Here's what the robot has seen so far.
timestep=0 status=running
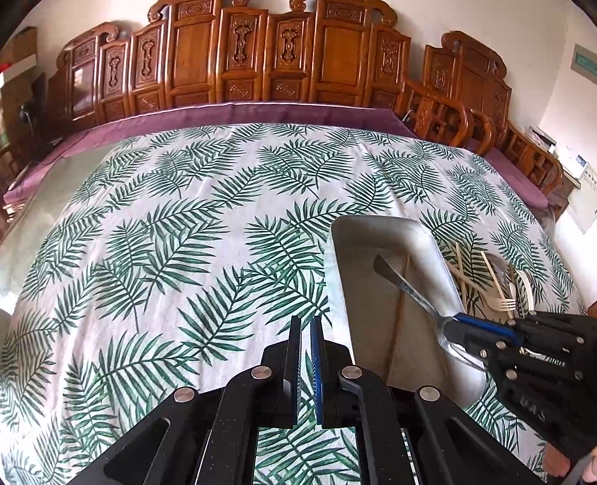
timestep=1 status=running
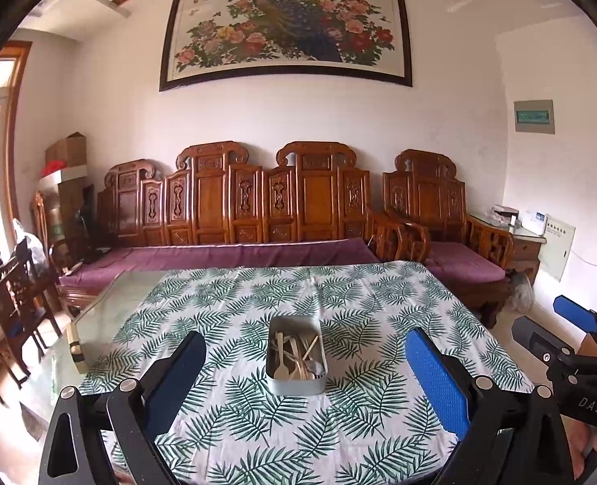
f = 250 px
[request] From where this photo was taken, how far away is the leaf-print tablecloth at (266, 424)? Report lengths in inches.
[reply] 14.2
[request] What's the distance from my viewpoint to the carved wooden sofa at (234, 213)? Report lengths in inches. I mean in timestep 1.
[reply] 62.5
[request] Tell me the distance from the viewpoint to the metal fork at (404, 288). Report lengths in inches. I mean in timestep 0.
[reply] 10.3
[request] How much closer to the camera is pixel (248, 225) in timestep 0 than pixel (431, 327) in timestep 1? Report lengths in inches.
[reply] 11.5
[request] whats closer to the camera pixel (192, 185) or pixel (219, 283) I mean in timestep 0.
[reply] pixel (219, 283)
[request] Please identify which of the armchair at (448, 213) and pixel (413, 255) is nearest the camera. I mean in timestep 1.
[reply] pixel (413, 255)
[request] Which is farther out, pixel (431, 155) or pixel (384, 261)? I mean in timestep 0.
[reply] pixel (431, 155)
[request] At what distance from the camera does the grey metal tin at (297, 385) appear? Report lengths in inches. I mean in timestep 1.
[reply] 16.3
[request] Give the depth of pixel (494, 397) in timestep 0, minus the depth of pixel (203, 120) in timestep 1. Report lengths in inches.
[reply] -51.7
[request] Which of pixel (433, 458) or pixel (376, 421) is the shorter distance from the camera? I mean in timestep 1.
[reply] pixel (433, 458)
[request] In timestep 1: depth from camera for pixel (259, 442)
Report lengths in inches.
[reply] 12.7
